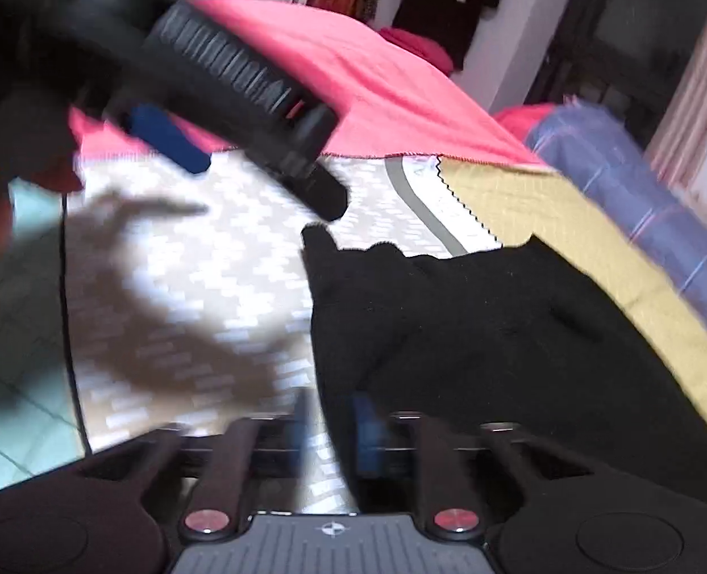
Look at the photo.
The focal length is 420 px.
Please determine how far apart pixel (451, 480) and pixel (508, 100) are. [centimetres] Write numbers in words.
two hundred thirteen centimetres
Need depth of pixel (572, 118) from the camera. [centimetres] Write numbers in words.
ninety-nine centimetres
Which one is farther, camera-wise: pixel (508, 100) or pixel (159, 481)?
pixel (508, 100)
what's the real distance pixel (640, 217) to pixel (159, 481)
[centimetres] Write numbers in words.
one hundred two centimetres
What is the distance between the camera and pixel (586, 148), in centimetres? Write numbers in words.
ninety-one centimetres
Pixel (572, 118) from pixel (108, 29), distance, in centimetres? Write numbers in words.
one hundred twenty centimetres
